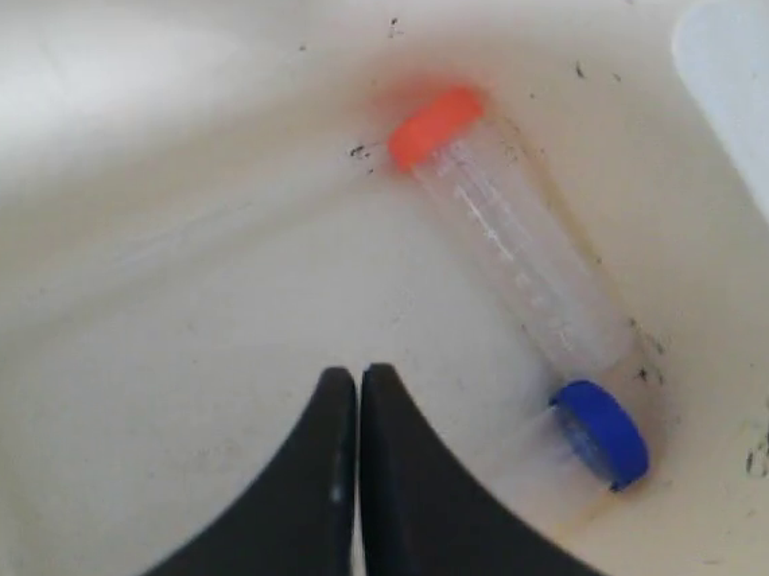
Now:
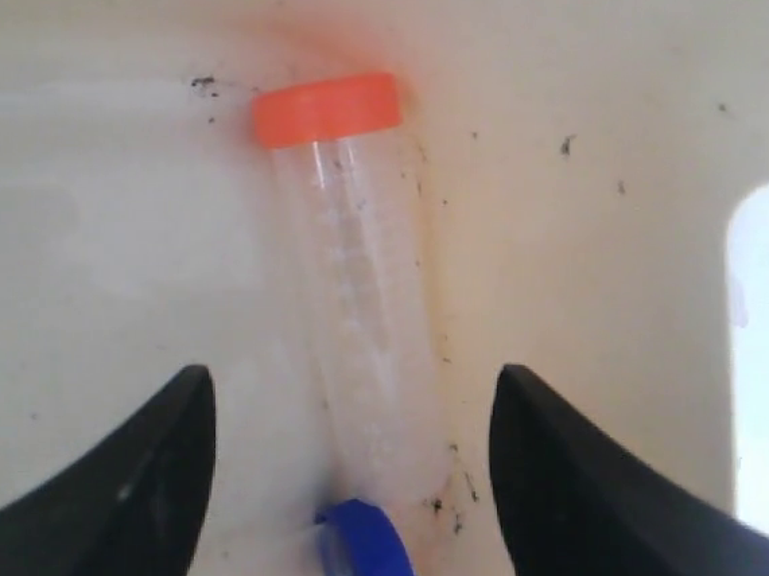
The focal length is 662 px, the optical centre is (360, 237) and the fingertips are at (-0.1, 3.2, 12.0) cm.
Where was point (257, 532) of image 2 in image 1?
[507, 422]
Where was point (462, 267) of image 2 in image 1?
[574, 187]
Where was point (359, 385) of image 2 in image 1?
[531, 293]
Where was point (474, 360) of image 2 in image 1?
[619, 251]
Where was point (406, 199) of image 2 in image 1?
[515, 162]
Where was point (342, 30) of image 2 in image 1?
[426, 78]
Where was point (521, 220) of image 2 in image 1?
[587, 133]
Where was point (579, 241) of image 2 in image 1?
[621, 126]
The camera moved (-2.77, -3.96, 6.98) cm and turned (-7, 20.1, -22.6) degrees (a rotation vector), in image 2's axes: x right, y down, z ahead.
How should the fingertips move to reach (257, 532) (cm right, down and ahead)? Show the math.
In image 1: (507, 422)
Lens distortion: small
Without the rotation = (507, 422) rotated by (7, -20.1, 22.6) degrees = (212, 335)
Shift in y = 335 − 532 = -197 px
Pixels from centre = 335 − 237 = 98 px
Depth = (focal length × move down − pixels from centre × move ahead) ÷ shift = (662 × (-3.96) − 98 × 6.98) ÷ (-197) = (-2621.52 − 684.04) ÷ (-197) = -3305.56 ÷ (-197) = 16.8 cm
Right of the camera = (x − centre x) × depth ÷ focal length = (257 − 360) × 16.8 ÷ 662 = -2.6 cm
Down from the camera = (y − centre y) × depth ÷ focal length = (532 − 237) × 16.8 ÷ 662 = 7.5 cm
From the fingertips = (right, down, depth) − fingertips = (-2.6, 7.5, 16.8) − (-0.1, 3.2, 12.0) = (-2.5, 4.3, 4.8) cm
If I closed now, would that point be between the fingertips? no
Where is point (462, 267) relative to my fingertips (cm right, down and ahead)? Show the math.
In image 1: (574, 187)
Lens distortion: small
Without the rotation = (574, 187) rotated by (7, -20.1, 22.6) degrees = (359, 149)
Shift in y = 149 − 267 = -118 px
Pixels from centre = 149 − 237 = -88 px
Depth = (focal length × move down − pixels from centre × move ahead) ÷ shift = (662 × (-3.96) − (-88) × 6.98) ÷ (-118) = (-2621.52 − (-614.24)) ÷ (-118) = -2007.28 ÷ (-118) = 17.0 cm
Right of the camera = (x − centre x) × depth ÷ focal length = (462 − 360) × 17.0 ÷ 662 = 2.6 cm
Down from the camera = (y − centre y) × depth ÷ focal length = (267 − 237) × 17.0 ÷ 662 = 0.8 cm
From the fingertips = (right, down, depth) − fingertips = (2.6, 0.8, 17.0) − (-0.1, 3.2, 12.0) = (2.7, -2.4, 5.0) cm
If I closed now, would that point be between the fingertips? no
